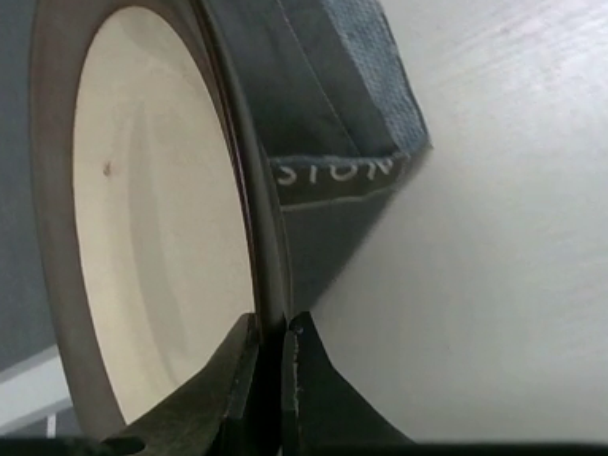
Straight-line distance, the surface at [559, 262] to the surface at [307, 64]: 0.142 m.
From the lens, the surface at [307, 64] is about 0.295 m away.
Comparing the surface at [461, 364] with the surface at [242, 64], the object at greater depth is the surface at [242, 64].
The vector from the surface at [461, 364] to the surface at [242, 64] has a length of 0.175 m.
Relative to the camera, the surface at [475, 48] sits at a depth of 0.265 m.
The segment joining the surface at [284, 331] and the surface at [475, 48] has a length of 0.183 m.
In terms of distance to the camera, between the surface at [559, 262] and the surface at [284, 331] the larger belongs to the surface at [559, 262].
